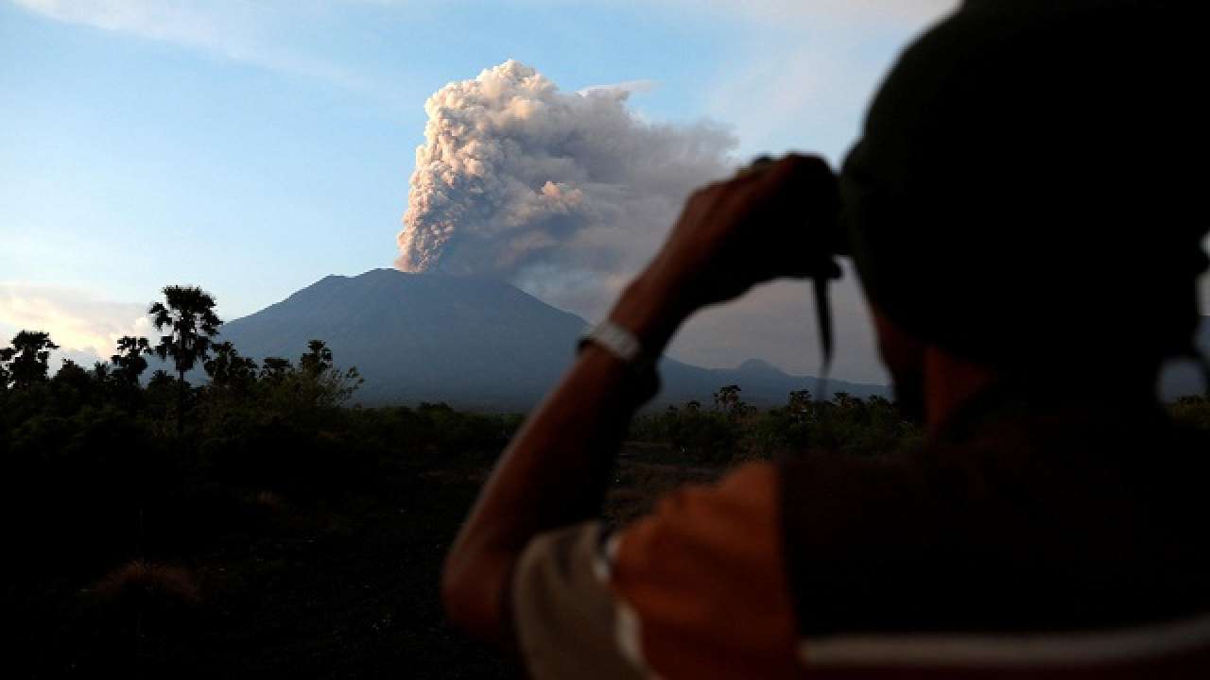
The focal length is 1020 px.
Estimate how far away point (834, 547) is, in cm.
70.3
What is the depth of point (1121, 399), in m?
0.733
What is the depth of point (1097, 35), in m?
0.723
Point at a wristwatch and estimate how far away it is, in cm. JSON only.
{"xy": [625, 352], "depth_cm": 77.7}
